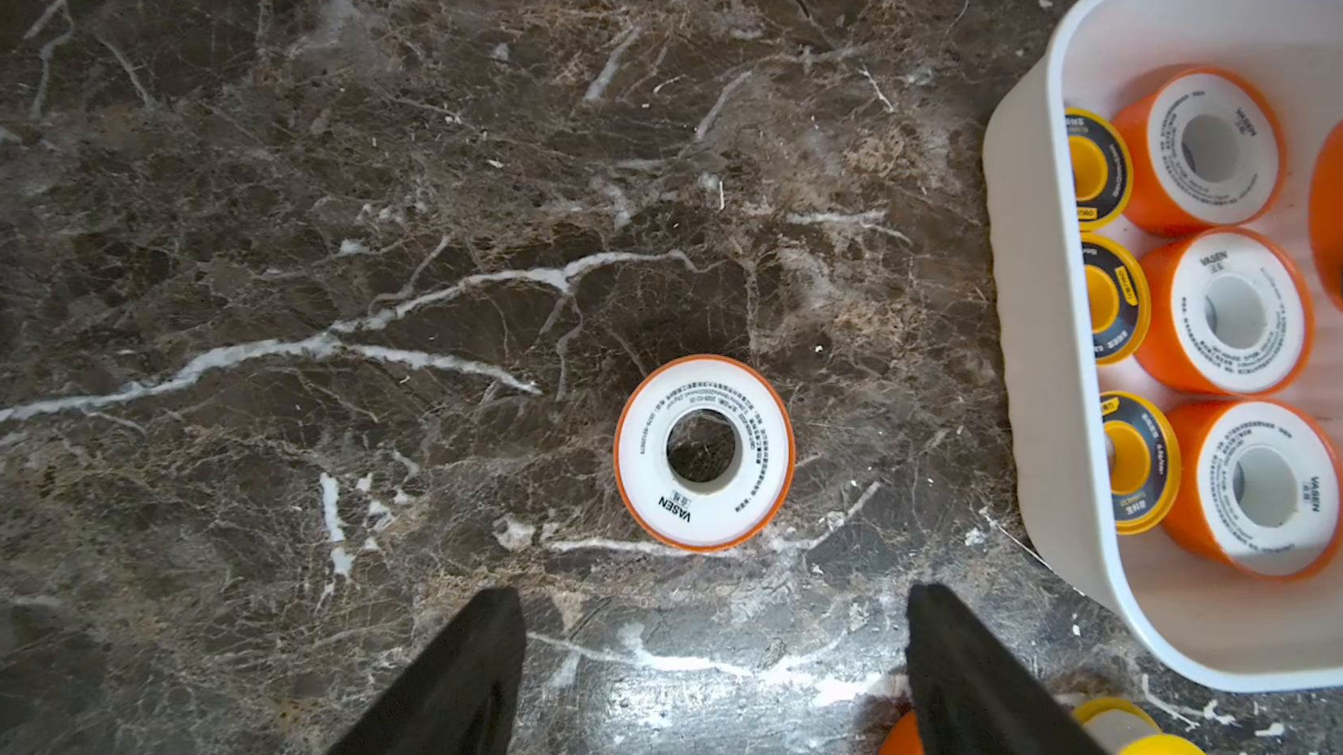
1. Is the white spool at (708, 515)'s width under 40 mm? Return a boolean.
false
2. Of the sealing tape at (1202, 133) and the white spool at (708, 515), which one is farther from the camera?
Farther: the sealing tape
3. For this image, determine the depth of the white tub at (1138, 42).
23.4 cm from the camera.
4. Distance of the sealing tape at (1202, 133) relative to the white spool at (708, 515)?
About 28.0 cm, straight-line.
